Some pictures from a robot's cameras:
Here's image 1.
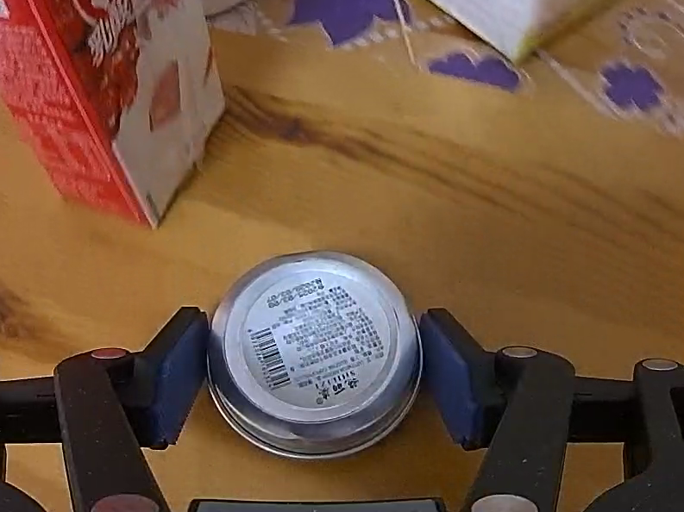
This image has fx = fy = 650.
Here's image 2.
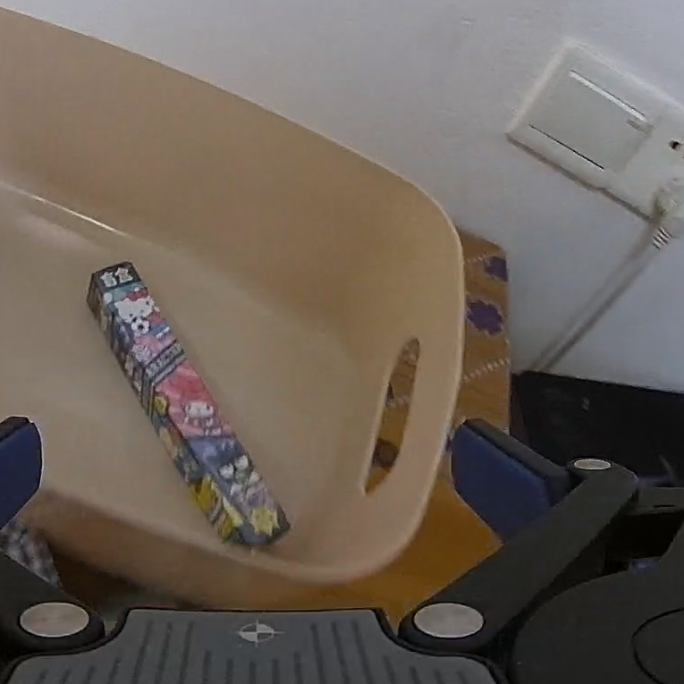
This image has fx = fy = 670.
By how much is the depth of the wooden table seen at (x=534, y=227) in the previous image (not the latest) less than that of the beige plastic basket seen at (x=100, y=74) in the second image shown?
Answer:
5.2 inches.
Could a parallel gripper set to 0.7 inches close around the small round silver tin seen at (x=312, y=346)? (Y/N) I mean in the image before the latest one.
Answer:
N.
